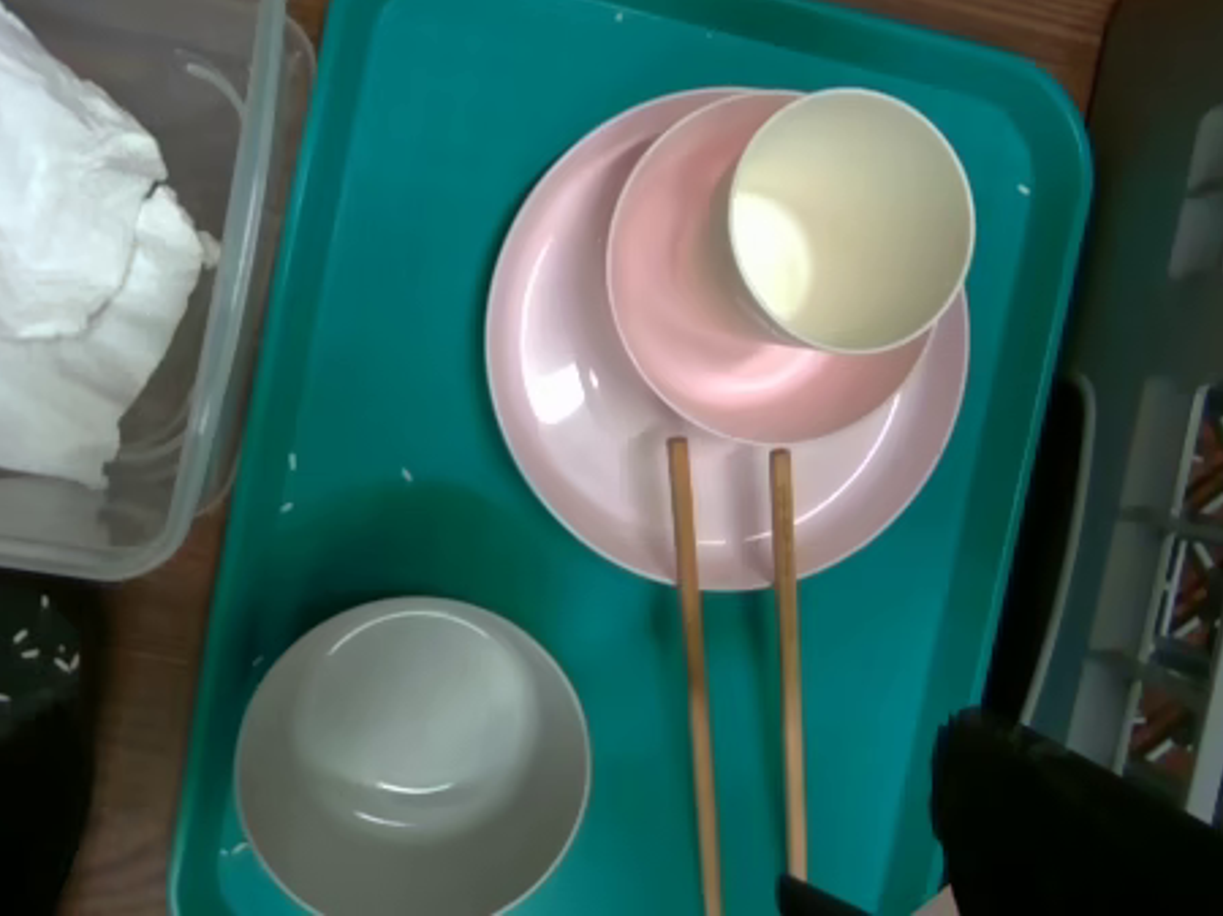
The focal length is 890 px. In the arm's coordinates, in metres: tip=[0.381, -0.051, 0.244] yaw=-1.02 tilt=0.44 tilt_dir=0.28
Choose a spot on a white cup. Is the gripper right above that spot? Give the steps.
White cup: at (849, 199)
Going straight down, the gripper lands at: (434, 495)
Offset right in the image ≈ 0.133 m
Offset up in the image ≈ 0.105 m
Image right, in the arm's axes = (cos(yaw), sin(yaw)) = (cos(-1.02), sin(-1.02)) = (0.523, -0.852)
Image up, in the arm's axes = (-sin(yaw), cos(yaw)) = (0.852, 0.523)
Move = offset right · image right + offset up · image up = 0.133 · (0.523, -0.852) + 0.105 · (0.852, 0.523) = (0.159, -0.058) m
Goal = tip + move = (0.381, -0.051) + (0.159, -0.058) = (0.540, -0.109) m
Distance to move = √(0.159² + (-0.058)²) = 0.169 m
Lined up (within 0.02 m)? 0.169 ≥ 0.02, so no
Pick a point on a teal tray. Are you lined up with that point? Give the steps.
Teal tray: at (504, 36)
Going straight down, the gripper lands at: (434, 495)
Offset right in the image ≈ 0.025 m
Offset up in the image ≈ 0.175 m
Image right, in the arm's axes = (cos(yaw), sin(yaw)) = (cos(-1.02), sin(-1.02)) = (0.523, -0.852)
Image up, in the arm's axes = (-sin(yaw), cos(yaw)) = (0.852, 0.523)
Move = offset right · image right + offset up · image up = 0.025 · (0.523, -0.852) + 0.175 · (0.852, 0.523) = (0.162, 0.070) m
Goal = tip + move = (0.381, -0.051) + (0.162, 0.070) = (0.543, 0.019) m
Distance to move = √(0.162² + 0.070²) = 0.176 m
Lined up (within 0.02 m)? 0.176 ≥ 0.02, so no
